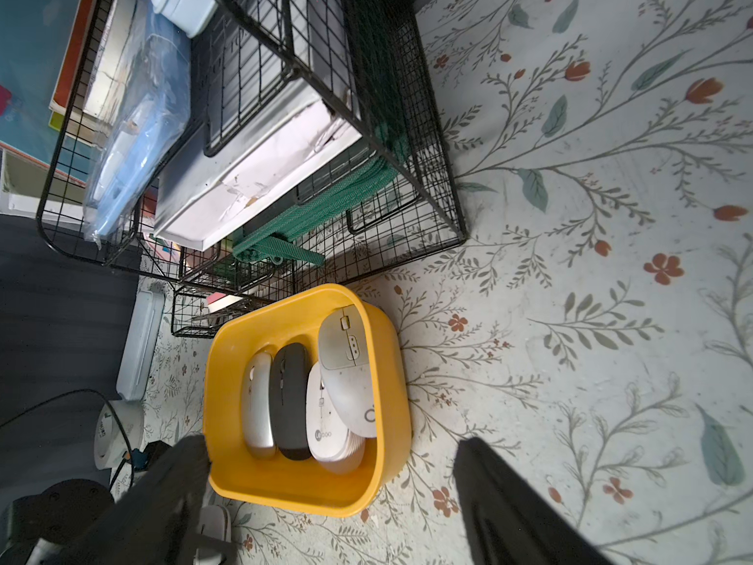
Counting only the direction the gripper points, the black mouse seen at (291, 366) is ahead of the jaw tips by 222 mm.
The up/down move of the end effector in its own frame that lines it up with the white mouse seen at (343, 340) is 101 mm down.
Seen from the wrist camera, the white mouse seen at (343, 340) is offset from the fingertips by 5 mm to the right.
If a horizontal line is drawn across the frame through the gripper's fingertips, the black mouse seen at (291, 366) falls above it.
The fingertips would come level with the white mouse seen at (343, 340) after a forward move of 177 mm.
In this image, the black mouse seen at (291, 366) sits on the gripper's left.
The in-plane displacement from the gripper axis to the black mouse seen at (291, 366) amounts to 52 mm to the left and 172 mm down.
